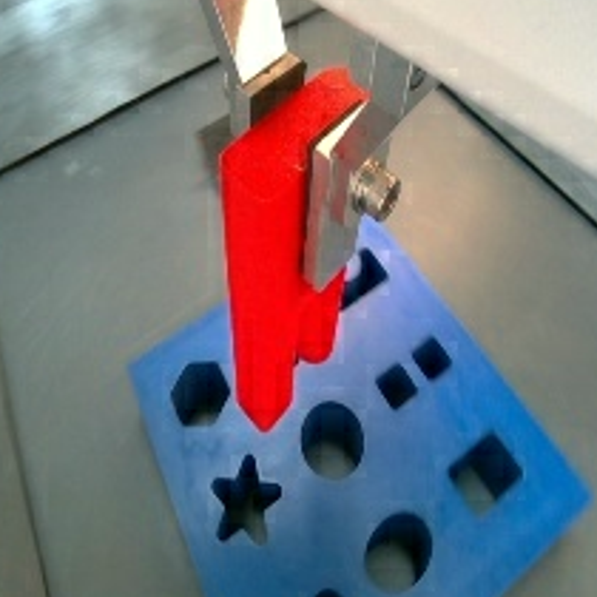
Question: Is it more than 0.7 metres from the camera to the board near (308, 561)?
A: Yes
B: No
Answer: B

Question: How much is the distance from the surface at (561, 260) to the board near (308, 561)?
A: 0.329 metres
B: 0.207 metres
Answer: A

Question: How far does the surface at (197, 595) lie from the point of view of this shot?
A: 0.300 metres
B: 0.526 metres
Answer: A

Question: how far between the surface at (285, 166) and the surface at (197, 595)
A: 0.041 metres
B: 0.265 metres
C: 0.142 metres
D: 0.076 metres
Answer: B

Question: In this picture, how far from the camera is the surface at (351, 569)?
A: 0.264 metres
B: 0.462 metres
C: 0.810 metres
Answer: A

